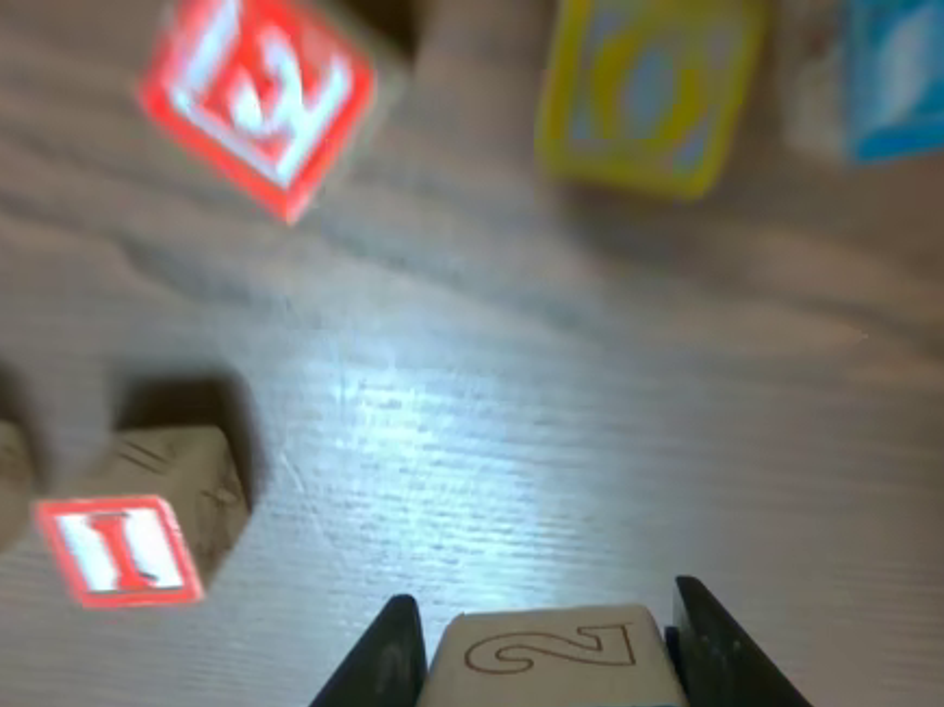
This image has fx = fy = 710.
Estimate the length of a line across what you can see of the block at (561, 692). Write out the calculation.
Physical size ≈ 2.6 cm
Edges: (422, 692), (682, 692)
Apparent size = 682 - 422 = 260 px
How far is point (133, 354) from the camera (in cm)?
16.5
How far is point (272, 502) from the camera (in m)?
0.183
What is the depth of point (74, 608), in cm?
20.1
